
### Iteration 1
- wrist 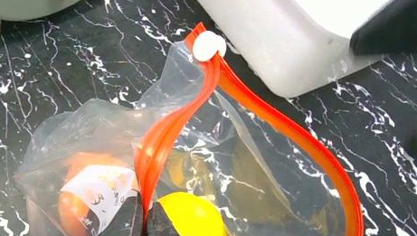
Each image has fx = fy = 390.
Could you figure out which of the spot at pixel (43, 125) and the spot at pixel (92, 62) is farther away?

That would be the spot at pixel (92, 62).

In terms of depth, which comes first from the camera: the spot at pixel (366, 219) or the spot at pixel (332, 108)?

The spot at pixel (366, 219) is the nearer one.

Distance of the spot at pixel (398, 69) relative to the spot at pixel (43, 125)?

I'd say 531 mm.

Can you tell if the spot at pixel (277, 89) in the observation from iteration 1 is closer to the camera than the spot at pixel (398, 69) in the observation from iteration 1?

yes

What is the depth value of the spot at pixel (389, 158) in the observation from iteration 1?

It's roughly 538 mm from the lens.


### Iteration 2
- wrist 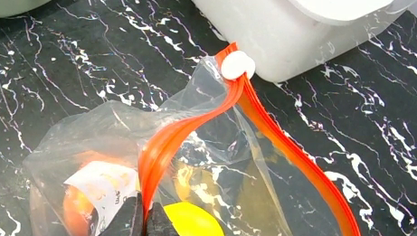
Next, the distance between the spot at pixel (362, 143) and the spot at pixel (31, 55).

About 421 mm apart.

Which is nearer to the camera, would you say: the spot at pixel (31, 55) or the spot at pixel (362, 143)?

The spot at pixel (31, 55), I think.

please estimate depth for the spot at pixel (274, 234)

About 413 mm.

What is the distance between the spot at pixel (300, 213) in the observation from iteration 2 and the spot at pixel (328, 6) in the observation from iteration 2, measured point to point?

That's roughly 211 mm.

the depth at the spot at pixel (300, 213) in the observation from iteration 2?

437 mm or so.

